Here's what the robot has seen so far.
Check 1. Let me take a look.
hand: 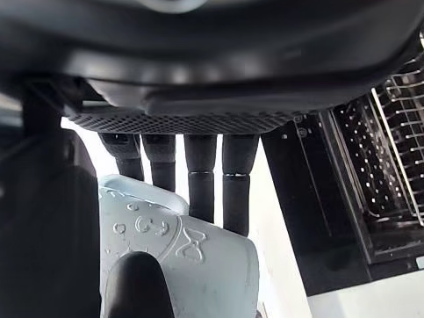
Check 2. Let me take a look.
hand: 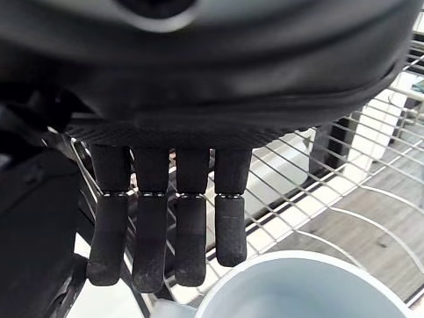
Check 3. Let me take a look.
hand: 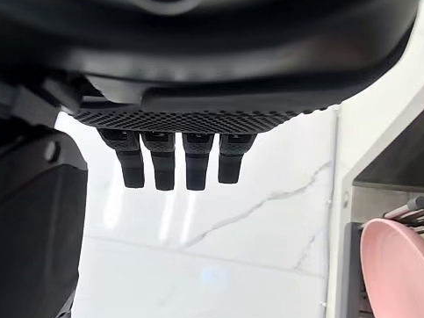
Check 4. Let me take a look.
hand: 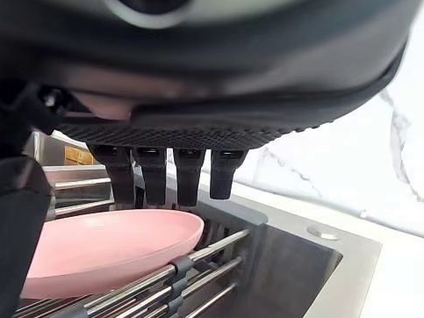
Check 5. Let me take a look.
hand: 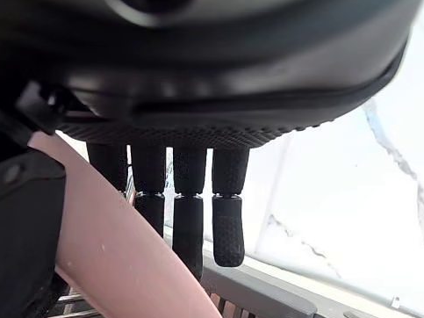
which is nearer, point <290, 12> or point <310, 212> Point <290, 12>
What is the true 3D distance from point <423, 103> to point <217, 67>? About 33.9 centimetres
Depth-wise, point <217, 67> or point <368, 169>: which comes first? Point <217, 67>
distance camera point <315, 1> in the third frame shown About 4.6 centimetres
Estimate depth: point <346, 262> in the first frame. About 33.2 centimetres
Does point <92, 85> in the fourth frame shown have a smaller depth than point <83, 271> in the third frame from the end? Yes
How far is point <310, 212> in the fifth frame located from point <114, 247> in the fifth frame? About 31.8 centimetres
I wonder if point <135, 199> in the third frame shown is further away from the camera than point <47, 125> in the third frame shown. Yes
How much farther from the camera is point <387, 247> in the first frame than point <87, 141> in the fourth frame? 26.8 centimetres
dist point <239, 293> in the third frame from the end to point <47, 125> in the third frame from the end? About 52.3 centimetres
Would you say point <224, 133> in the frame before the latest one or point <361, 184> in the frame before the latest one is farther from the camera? Point <361, 184> in the frame before the latest one
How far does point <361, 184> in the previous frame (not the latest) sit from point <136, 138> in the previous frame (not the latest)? About 35.8 centimetres
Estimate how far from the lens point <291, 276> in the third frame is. About 50.7 centimetres
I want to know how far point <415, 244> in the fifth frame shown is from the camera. About 28.6 centimetres
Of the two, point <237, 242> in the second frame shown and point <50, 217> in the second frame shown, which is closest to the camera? Point <50, 217> in the second frame shown
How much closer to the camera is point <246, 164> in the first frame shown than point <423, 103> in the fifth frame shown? 16.6 centimetres
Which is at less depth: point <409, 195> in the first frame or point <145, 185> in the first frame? Point <145, 185> in the first frame
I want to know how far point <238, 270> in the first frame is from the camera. About 11.3 centimetres
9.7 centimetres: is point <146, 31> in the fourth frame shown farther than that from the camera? No
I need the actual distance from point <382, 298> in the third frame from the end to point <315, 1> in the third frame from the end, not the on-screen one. About 36.9 centimetres
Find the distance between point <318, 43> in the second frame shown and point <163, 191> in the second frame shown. About 10.8 centimetres
